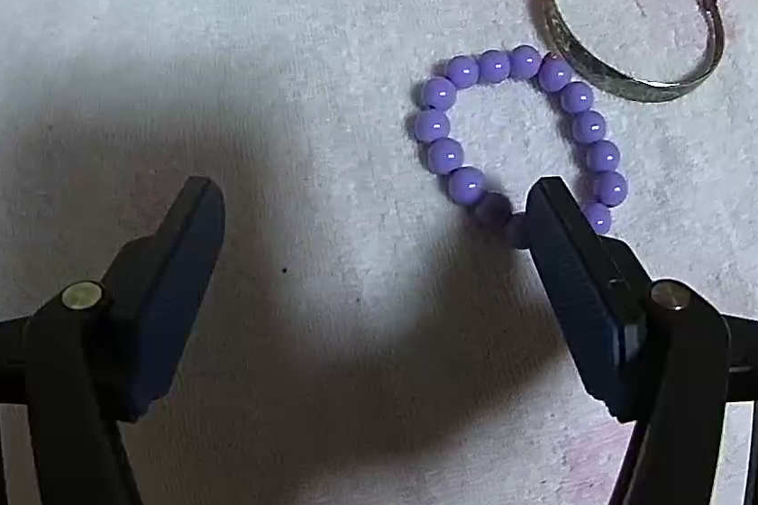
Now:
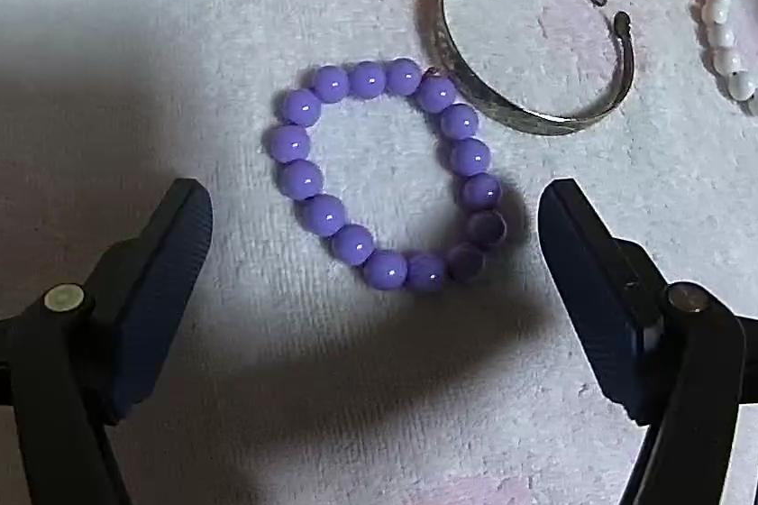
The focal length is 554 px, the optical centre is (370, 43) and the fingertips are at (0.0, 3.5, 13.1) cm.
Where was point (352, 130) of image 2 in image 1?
[487, 112]
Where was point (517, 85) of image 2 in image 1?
[625, 60]
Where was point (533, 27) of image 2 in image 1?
[632, 8]
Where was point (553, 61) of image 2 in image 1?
[654, 37]
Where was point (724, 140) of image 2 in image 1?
out of view
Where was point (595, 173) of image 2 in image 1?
[701, 131]
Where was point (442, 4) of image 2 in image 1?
out of view
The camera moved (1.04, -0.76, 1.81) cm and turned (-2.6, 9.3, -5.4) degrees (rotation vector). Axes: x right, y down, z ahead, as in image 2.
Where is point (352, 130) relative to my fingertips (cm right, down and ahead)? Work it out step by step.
Same point in image 1: (487, 112)
Lens distortion: small
With the camera's turn undone = (487, 112) rotated by (2.6, -9.3, 5.4) degrees = (390, 92)
Parallax in x = 390 − 352 = 38 px
Pixels from centre = 390 − 370 = 20 px
Depth = (focal length × move right − pixels from centre × move ahead) / parallax = (554 × 1.04 − 20 × 1.81) / 38 = (576.16 − 36.2) / 38 = 539.96 / 38 = 14.2 cm
Right of the camera = (x − centre x) × depth / focal length = (352 − 370) × 14.2 / 554 = -0.5 cm
Down from the camera = (y − centre y) × depth / focal length = (130 − 43) × 14.2 / 554 = 2.2 cm
Offset = (right, down, depth) − fingertips = (-0.5, 2.2, 14.2) − (0.0, 3.5, 13.1) = (-0.5, -1.3, 1.1) cm
Between the fingers? maybe
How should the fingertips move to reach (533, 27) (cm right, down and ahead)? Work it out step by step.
Same point in image 1: (632, 8)
Lens distortion: large, but it mostly cancels out here
With the camera's turn undone = (632, 8) rotated by (2.6, -9.3, 5.4) degrees = (533, 5)
Parallax in y = 5 − 27 = -22 px
Pixels from centre = 5 − 43 = -38 px
Depth = (focal length × move down − pixels from centre × move ahead) / parallax = (554 × (-0.76) − (-38) × 1.81) / (-22) = (-421.04 − (-68.78)) / (-22) = -352.26 / (-22) = 16.0 cm
Right of the camera = (x − centre x) × depth / focal length = (533 − 370) × 16.0 / 554 = 4.7 cm
Down from the camera = (y − centre y) × depth / focal length = (27 − 43) × 16.0 / 554 = -0.5 cm
Offset = (right, down, depth) − fingertips = (4.7, -0.5, 16.0) − (0.0, 3.5, 13.1) = (4.7, -4.0, 2.9) cm
Between the fingers? no
